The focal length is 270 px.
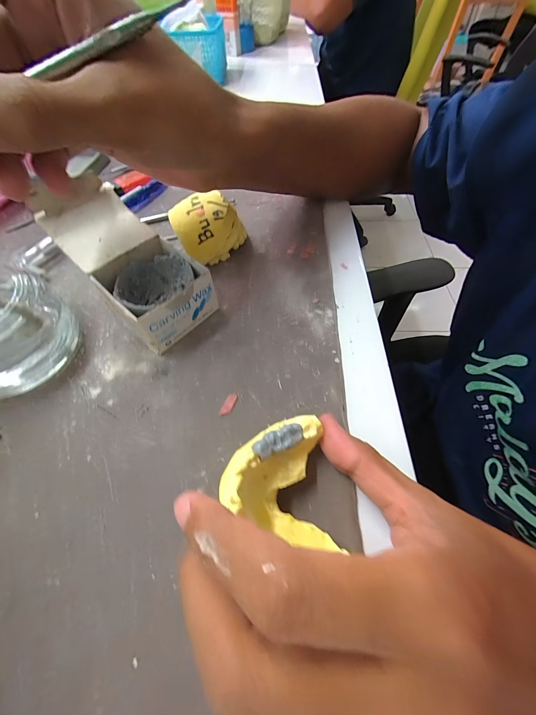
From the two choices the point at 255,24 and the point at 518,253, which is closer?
the point at 518,253

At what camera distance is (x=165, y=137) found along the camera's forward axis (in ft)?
0.412

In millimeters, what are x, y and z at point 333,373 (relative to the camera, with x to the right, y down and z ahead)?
(40, 10, 170)

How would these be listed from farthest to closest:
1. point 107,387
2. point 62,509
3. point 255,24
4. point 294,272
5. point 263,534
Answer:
point 255,24
point 294,272
point 107,387
point 62,509
point 263,534

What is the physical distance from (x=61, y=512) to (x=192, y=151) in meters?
0.187

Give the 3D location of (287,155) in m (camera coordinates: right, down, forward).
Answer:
(0.013, -0.138, 0.188)

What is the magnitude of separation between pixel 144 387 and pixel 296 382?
92 mm

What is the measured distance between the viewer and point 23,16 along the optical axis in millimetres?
105

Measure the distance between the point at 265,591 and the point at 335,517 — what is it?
0.079m

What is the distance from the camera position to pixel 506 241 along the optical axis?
233 millimetres

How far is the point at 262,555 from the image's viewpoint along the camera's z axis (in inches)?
2.63

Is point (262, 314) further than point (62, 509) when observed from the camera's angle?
Yes

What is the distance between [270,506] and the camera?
0.118 meters

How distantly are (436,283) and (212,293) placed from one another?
0.452m

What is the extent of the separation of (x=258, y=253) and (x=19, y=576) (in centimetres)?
23.5

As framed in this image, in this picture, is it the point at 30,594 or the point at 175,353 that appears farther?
the point at 175,353

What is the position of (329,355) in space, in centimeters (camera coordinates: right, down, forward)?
(4.0, -0.2, 17.7)

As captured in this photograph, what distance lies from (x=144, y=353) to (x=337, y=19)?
4.116ft

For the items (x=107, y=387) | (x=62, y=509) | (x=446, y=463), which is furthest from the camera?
(x=446, y=463)

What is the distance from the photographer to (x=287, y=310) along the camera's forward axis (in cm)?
19.8

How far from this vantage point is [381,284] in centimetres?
47.4

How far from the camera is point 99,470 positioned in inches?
5.56

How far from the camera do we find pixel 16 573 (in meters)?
0.119
